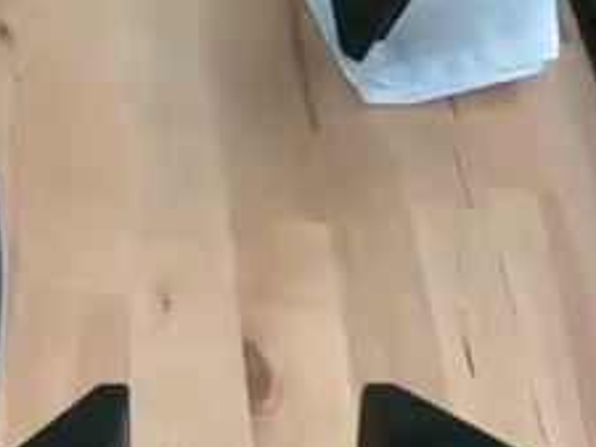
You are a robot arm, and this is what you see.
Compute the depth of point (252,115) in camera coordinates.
About 14.9 inches from the camera.

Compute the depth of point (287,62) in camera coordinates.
About 15.9 inches from the camera.

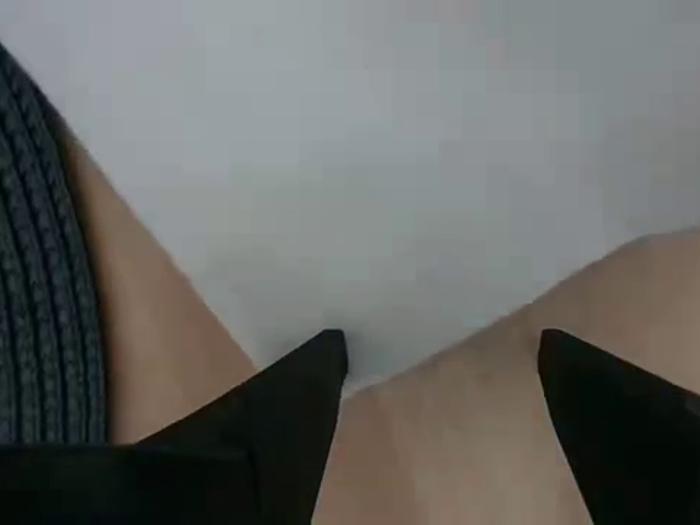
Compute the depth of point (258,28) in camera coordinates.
About 4.0 inches from the camera.

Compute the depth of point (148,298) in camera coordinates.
About 4.3 inches from the camera.

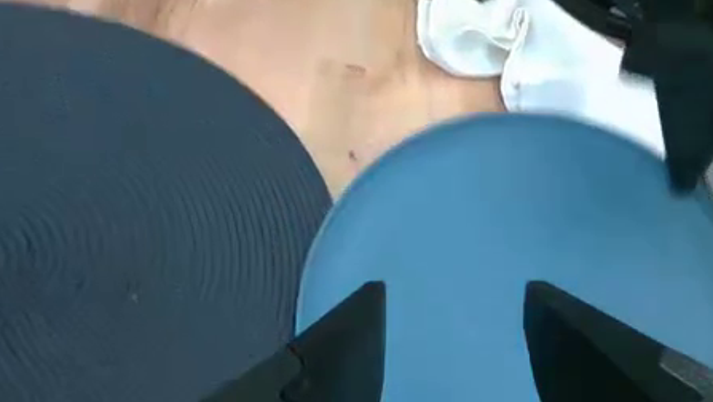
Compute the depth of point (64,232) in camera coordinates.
About 11.7 inches from the camera.

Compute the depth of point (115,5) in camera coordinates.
About 15.8 inches from the camera.

